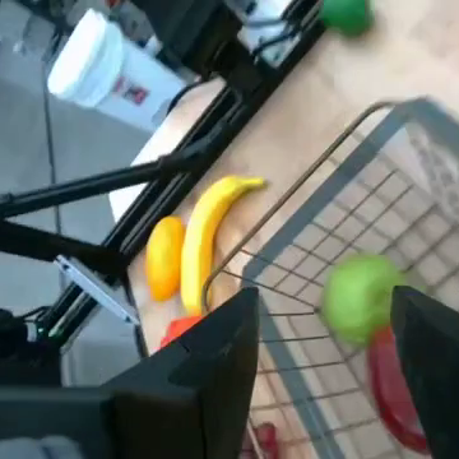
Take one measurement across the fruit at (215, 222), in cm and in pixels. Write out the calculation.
True size ≈ 16.1 cm
Endpoints: (181, 293), (238, 176)
Apparent size = √((238 − 181)² + (293 − 176)²) = 130 px
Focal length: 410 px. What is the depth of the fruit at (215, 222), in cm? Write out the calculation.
Depth = focal length × true size / apparent size = 410 × 16.1 / 130 = 50.8 cm
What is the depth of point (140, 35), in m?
2.378
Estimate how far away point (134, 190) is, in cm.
69.3
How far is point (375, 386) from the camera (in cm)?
29.1
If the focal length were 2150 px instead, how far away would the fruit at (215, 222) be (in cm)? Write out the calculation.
Depth = focal length × true size / apparent size = 2150 × 16.1 / 130 = 266.3 cm
